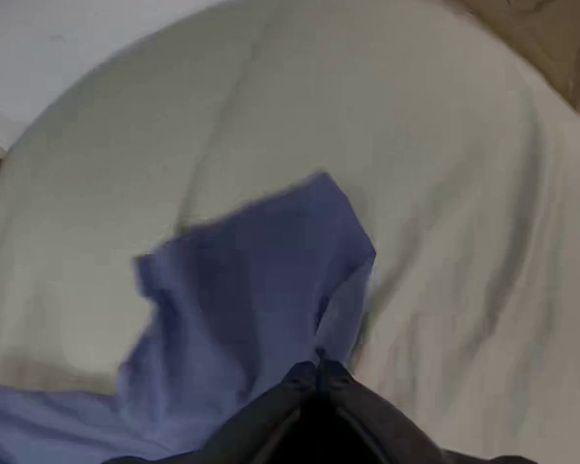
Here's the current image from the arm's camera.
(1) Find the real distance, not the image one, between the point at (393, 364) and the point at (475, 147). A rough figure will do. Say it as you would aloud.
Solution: seventeen centimetres
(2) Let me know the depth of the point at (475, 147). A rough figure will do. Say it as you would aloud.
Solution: eighteen centimetres
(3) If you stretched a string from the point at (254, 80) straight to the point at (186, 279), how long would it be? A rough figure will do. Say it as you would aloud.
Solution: twenty-three centimetres
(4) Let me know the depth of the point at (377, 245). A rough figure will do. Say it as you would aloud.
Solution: seventeen centimetres
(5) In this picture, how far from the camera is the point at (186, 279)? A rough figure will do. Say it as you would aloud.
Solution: eighteen centimetres
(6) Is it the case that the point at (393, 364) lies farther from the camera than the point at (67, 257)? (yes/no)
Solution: no
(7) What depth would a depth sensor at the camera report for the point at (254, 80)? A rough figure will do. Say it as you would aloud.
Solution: twenty-eight centimetres
